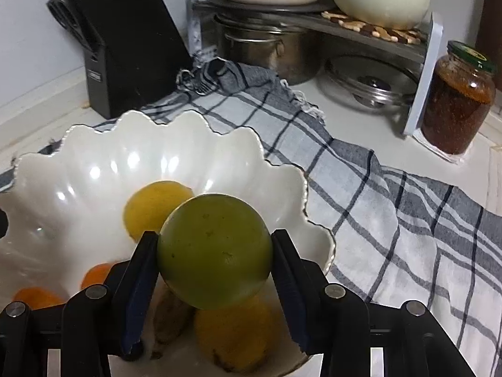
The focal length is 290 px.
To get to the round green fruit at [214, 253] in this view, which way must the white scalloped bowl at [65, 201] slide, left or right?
right
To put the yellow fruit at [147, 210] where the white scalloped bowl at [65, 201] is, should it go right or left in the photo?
left
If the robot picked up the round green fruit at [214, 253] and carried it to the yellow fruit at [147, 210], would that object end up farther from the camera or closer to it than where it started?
farther
